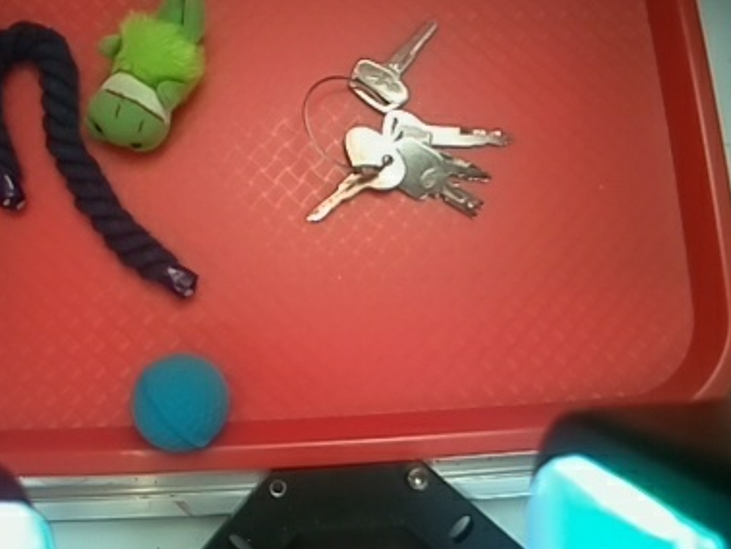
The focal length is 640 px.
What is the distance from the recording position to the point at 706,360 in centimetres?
30.2

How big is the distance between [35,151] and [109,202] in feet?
0.15

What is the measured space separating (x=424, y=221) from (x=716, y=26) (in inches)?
7.64

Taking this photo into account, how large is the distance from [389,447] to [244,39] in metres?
0.20

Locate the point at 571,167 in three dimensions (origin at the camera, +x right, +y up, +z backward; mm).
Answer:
(98, 51, -311)

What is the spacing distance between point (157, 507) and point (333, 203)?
156mm

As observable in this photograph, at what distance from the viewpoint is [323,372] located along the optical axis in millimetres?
286

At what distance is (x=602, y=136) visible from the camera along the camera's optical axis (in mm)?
314

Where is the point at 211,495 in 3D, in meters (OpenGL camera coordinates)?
(-0.066, -0.097, -0.276)

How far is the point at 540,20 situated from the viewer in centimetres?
31.5

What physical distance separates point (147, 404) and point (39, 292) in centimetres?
7.7

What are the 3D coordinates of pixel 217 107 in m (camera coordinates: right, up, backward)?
(-0.068, 0.078, -0.289)

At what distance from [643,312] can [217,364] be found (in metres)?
0.20

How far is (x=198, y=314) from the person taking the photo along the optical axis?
0.28 meters

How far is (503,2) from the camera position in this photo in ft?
1.03

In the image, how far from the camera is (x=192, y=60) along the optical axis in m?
0.27

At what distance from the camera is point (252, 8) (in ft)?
0.97

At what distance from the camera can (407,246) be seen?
0.970 feet
